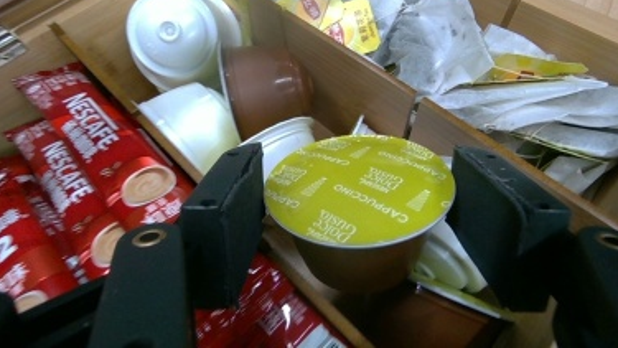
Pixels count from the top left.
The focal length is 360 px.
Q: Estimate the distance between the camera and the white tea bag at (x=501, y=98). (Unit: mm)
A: 123 mm
